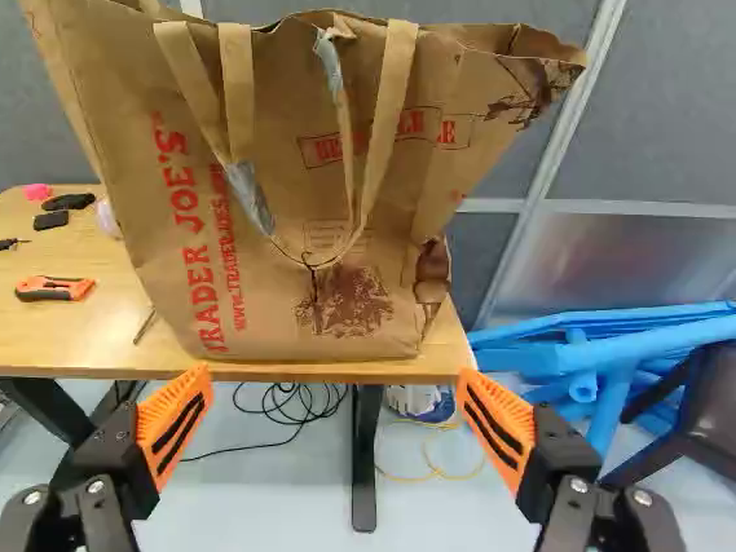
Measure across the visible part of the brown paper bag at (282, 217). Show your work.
Physical size ~ 31.6 cm
Edges: (269, 361), (302, 12)
Size in the image = sqrt((302 - 269)**2 + (361 - 12)**2) = 351 px
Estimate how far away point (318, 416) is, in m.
1.10
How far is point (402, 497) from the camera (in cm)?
90.9
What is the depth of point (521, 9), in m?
0.63
